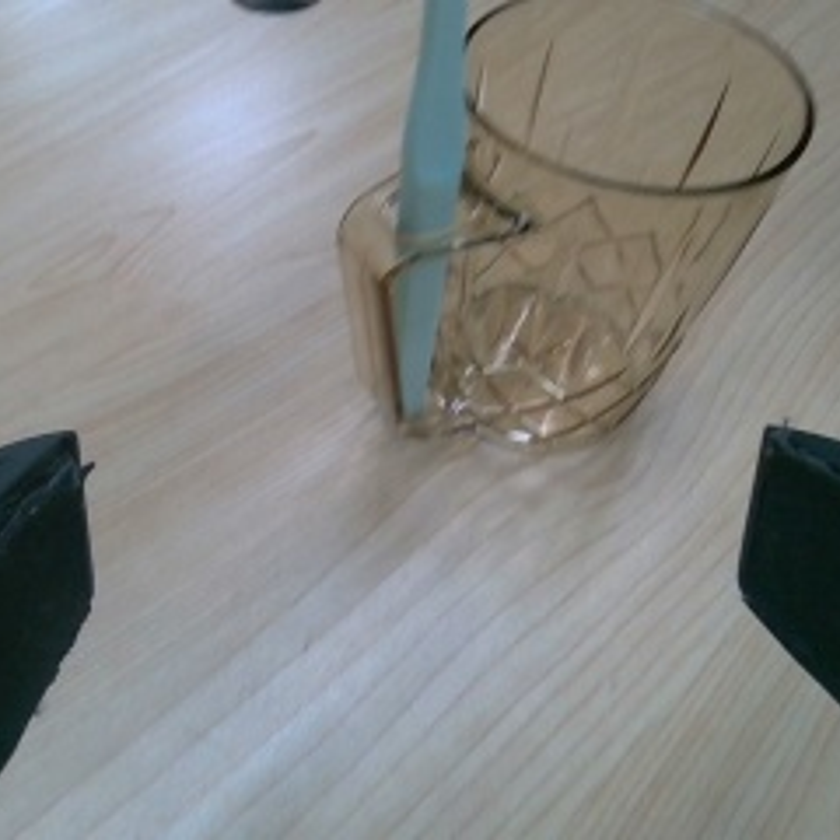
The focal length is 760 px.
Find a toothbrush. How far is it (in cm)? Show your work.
Location: (435, 106)
Edge pixels: (401, 207), (457, 211)
Apparent size = sqrt((457 - 401)**2 + (211 - 207)**2) = 56 px
True size ~ 1.1 cm
Depth = focal length * true size / apparent size = 760 * 1.1 / 56 = 14.9 cm
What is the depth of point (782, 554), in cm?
8.8
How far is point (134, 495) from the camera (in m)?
0.220
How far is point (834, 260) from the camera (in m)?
0.276
